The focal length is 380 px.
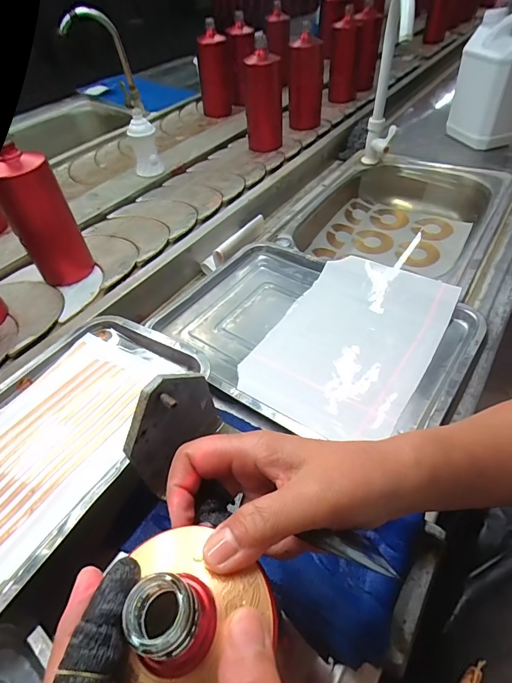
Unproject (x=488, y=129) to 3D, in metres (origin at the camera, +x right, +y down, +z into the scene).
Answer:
(0.691, -0.630, 1.136)

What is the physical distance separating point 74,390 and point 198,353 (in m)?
0.147

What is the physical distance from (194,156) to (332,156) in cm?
34.3

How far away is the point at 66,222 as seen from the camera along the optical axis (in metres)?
0.571

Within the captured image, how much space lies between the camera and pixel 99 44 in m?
1.345

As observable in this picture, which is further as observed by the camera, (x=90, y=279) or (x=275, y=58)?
(x=275, y=58)

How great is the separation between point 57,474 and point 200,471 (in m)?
0.224

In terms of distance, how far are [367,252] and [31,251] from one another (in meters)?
0.582

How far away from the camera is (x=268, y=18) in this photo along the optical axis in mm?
1416

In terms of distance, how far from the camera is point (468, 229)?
73.9 centimetres

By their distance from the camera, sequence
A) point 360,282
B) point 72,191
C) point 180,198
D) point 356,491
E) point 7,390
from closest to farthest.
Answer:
1. point 356,491
2. point 7,390
3. point 360,282
4. point 180,198
5. point 72,191

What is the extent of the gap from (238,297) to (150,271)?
142 millimetres

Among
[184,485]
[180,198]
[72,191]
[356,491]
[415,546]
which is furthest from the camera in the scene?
[72,191]

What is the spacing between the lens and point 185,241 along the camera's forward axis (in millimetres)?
672

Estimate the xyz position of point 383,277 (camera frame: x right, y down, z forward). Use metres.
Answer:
(0.184, -0.093, 0.552)

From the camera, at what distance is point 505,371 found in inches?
44.46

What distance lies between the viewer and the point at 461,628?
0.978ft

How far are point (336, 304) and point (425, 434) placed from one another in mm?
320

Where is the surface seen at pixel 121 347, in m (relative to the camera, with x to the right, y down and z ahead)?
(-0.164, 0.007, 0.466)

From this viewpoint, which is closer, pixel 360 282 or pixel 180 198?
pixel 360 282

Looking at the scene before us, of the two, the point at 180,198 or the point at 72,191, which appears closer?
the point at 180,198

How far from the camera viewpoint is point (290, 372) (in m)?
0.469

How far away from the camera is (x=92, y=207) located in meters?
0.747
